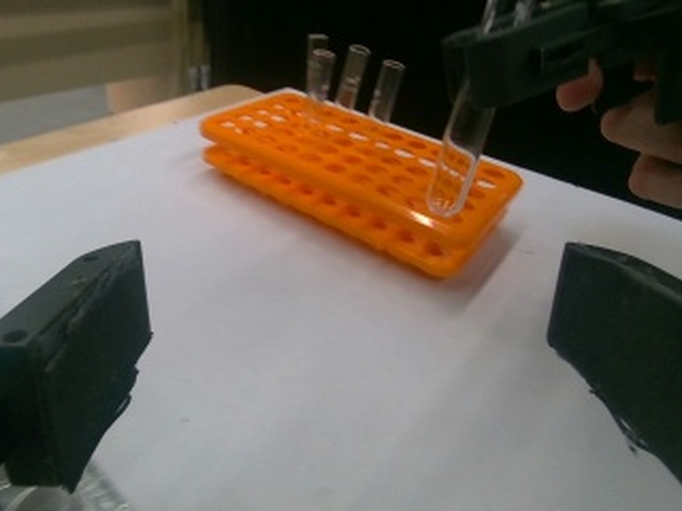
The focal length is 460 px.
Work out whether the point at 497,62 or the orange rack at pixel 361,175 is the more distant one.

orange rack at pixel 361,175

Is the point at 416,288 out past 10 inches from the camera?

yes

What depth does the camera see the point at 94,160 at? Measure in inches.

15.7

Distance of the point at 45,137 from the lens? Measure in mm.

466

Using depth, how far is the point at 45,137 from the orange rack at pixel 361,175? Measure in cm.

35.9

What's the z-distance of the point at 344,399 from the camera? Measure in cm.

24.0

